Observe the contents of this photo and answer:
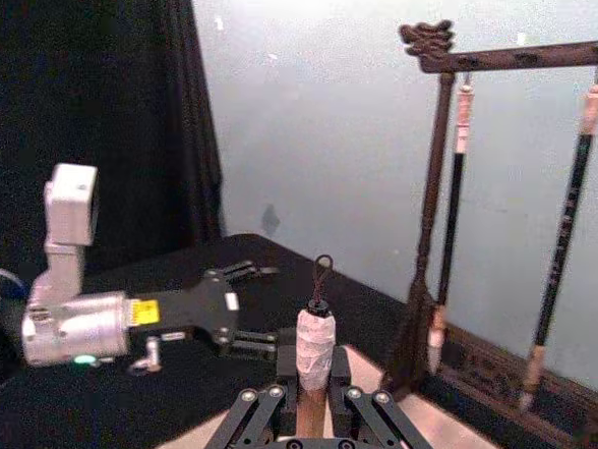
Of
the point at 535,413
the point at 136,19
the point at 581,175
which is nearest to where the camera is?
the point at 581,175

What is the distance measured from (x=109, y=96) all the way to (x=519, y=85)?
0.76 m

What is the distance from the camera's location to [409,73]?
519 mm

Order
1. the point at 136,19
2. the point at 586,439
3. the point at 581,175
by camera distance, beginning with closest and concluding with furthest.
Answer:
the point at 581,175, the point at 586,439, the point at 136,19

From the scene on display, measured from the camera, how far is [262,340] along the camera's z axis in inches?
13.91

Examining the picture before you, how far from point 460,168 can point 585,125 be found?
3.48 inches

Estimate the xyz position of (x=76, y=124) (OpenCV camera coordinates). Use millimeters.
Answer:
(-448, -201, 799)

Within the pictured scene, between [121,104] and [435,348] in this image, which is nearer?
[435,348]

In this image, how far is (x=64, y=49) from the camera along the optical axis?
76.0cm

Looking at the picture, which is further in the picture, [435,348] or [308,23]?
[308,23]

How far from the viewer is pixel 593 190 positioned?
395 mm

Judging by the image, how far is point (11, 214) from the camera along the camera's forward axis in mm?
758

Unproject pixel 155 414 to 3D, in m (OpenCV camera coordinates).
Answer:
(-0.155, 0.206, 0.425)

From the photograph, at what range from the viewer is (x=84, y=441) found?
39.6 centimetres

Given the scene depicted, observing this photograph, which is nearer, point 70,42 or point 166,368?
point 166,368

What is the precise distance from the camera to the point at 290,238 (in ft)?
2.69

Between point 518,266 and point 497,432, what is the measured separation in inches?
7.39

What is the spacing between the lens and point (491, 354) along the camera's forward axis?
0.33 meters

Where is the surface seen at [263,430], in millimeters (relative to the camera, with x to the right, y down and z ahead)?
(-10, 60, 114)

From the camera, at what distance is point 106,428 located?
41.0cm

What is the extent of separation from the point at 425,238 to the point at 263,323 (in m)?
0.30

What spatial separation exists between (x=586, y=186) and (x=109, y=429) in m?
0.54

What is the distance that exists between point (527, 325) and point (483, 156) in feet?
0.69
